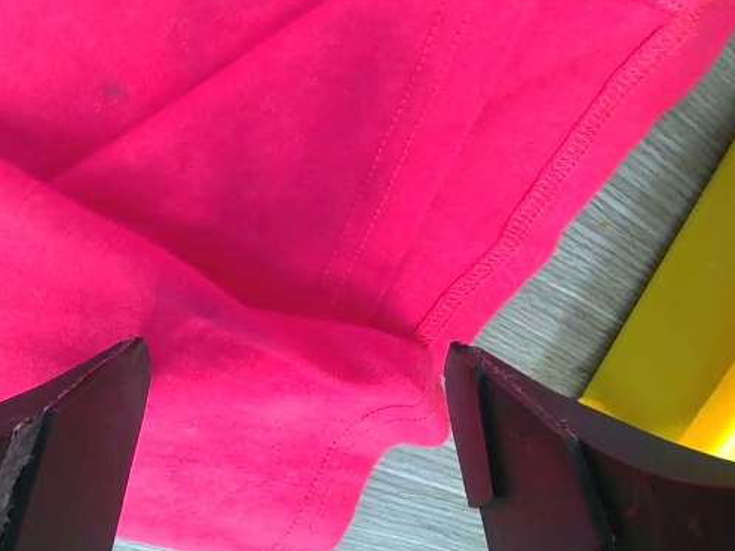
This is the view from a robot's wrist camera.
Question: Pushing the yellow bin at x=691, y=369 from its left side in the image, would it travel toward the edge or the middle of the photo?
Answer: the edge

Question: If a hook dragged the yellow bin at x=691, y=369 horizontally until it lined up with the picture's centre, would it move right or left?
Answer: left

